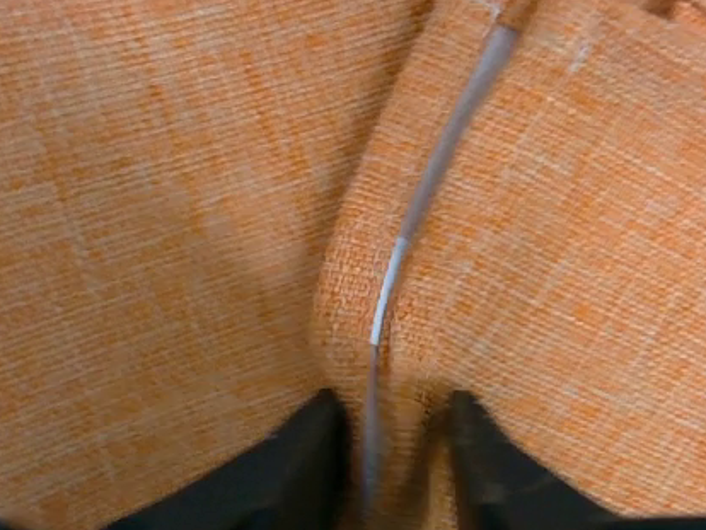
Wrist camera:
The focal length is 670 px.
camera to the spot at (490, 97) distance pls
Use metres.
0.134
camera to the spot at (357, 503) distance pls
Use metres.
0.124
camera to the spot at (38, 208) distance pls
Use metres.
0.139
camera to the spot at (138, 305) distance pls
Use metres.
0.140
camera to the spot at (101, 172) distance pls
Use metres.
0.141
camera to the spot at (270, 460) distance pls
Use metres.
0.097
